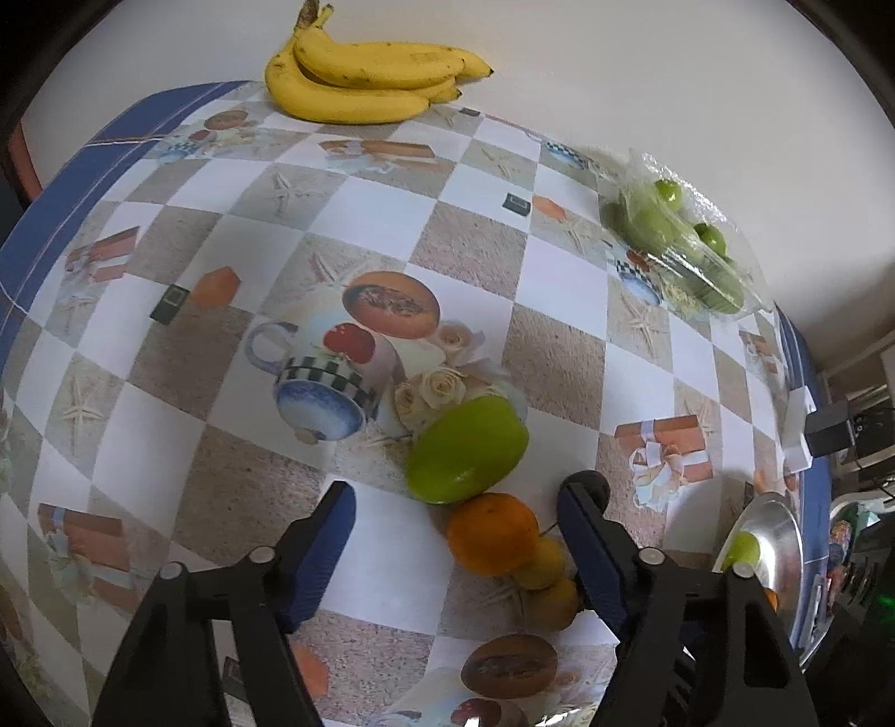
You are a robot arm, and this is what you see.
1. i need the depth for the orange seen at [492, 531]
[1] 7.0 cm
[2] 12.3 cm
2
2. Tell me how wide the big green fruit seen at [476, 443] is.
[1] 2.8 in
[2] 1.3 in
2
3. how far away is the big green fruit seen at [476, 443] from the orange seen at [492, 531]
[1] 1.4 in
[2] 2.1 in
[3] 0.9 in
1
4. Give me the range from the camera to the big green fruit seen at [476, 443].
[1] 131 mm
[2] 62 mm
1
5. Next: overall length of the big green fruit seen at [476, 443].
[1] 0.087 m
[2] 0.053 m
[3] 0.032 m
2
